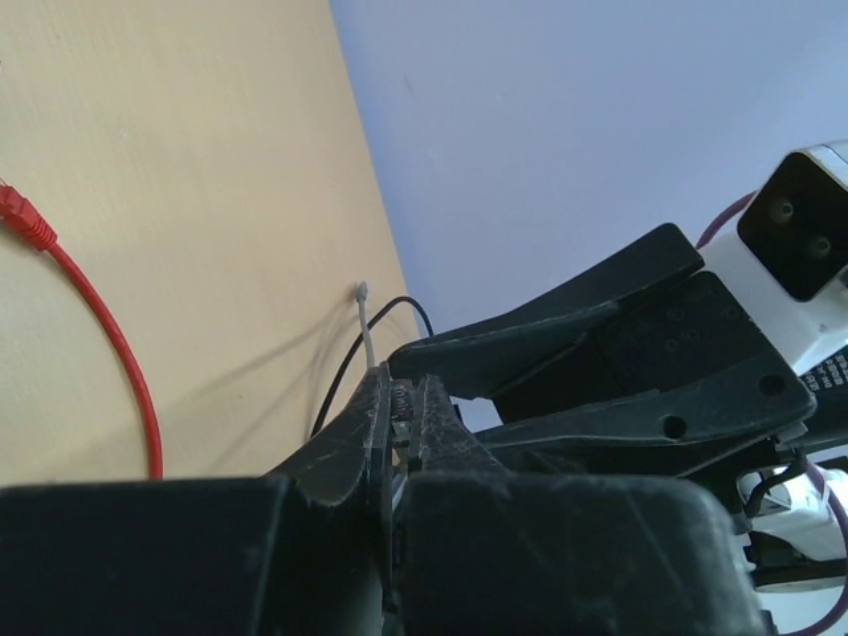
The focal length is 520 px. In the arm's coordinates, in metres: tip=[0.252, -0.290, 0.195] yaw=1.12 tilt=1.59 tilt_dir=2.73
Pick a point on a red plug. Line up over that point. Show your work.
Red plug: pixel (19, 215)
Spot straight below the gripper: left of the picture
Offset right in the picture ≈ -0.053 m, after correcting for the viewing angle (in raw pixels, the point is right of the landing spot)
Offset up in the picture ≈ 0.099 m
Picture right, in the arm's axes = (cos(yaw), sin(yaw)) = (cos(1.12), sin(1.12)) = (0.436, 0.900)
Picture up, in the arm's axes = (-sin(yaw), cos(yaw)) = (-0.900, 0.436)
Move = offset right × picture right + offset up × picture up = -0.053 × (0.436, 0.900) + 0.099 × (-0.900, 0.436) = (-0.112, -0.005) m
New position = tip + move = (0.252, -0.290) + (-0.112, -0.005) = (0.140, -0.295) m
Length of the move = √((-0.112)² + (-0.005)²) = 0.112 m
Lined up already (within 0.02 m)? 0.112 ≥ 0.02, so no
